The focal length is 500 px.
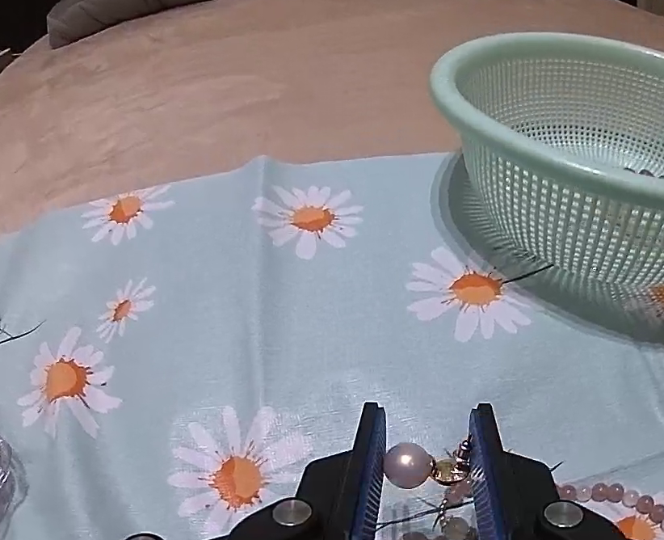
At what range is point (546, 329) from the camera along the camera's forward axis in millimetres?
197

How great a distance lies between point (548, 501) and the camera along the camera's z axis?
0.256 ft

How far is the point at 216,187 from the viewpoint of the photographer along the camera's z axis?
30.0 centimetres

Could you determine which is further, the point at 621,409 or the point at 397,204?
the point at 397,204

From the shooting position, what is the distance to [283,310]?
222 millimetres

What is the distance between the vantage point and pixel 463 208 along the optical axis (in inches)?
10.53

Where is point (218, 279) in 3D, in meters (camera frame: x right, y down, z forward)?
(-0.057, 0.004, 0.243)

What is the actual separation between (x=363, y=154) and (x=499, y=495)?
0.27 m

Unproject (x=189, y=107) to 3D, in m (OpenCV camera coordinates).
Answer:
(-0.138, -0.151, 0.439)

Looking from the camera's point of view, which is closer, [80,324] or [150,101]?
[80,324]

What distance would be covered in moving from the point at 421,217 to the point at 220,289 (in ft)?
0.37

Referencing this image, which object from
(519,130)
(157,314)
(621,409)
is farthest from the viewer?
(519,130)

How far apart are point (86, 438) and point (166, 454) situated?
0.134 ft

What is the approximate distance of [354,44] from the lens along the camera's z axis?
535 millimetres

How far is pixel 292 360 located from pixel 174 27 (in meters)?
0.80

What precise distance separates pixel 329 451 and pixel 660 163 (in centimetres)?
28.9

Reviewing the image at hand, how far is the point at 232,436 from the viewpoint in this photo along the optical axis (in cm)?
18.0

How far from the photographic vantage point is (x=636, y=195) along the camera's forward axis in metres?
0.15

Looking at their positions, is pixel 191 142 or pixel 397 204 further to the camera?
pixel 191 142

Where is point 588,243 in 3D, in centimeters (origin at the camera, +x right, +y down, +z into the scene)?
(10.8, -1.2, 19.1)

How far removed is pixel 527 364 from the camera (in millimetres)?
186

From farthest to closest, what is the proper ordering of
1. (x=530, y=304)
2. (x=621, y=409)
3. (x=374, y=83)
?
1. (x=374, y=83)
2. (x=530, y=304)
3. (x=621, y=409)
